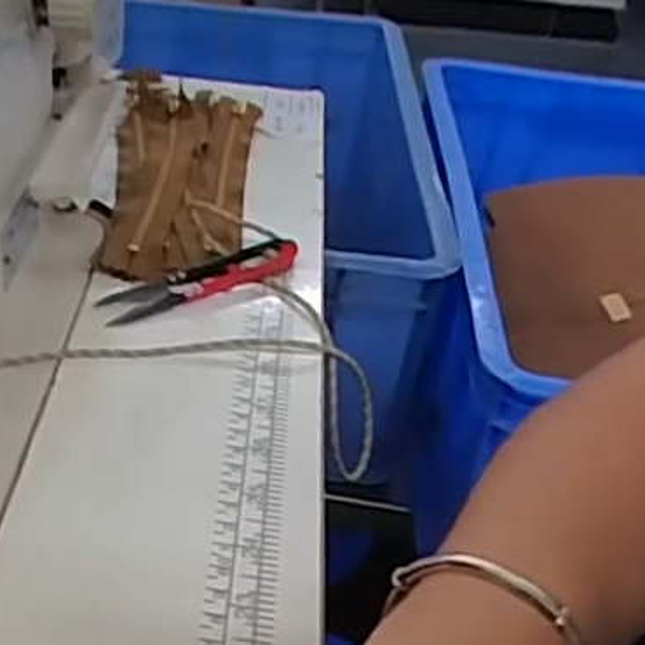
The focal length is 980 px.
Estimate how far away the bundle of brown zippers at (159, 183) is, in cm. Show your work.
Endpoints: (158, 73), (128, 280)
Actual size ≈ 12.0 cm
Apparent size = sqrt((158 - 128)^2 + (280 - 73)^2) = 209 px
Distance from the camera = focal length * actual size / apparent size = 980 * 12.0 / 209 = 56.3 cm
